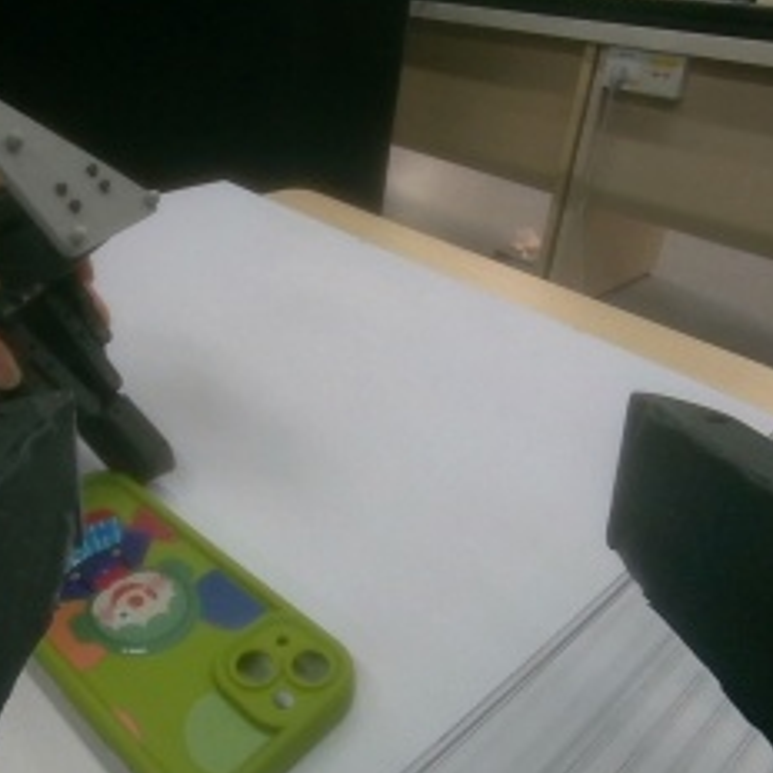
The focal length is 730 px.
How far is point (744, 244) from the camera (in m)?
1.50
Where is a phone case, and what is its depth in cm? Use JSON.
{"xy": [201, 674], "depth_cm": 23.3}
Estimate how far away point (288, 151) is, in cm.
166.1
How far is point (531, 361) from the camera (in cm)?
43.6
